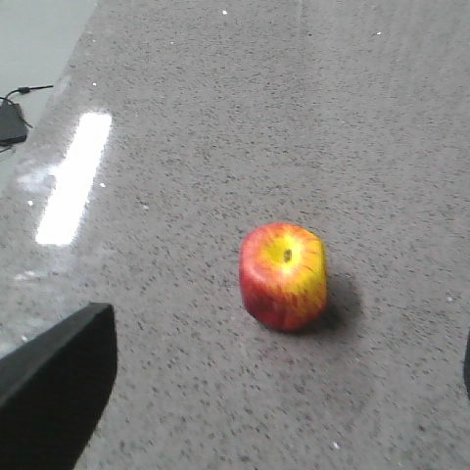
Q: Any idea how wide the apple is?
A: about 5.9 centimeters
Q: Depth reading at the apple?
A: about 32.2 centimeters
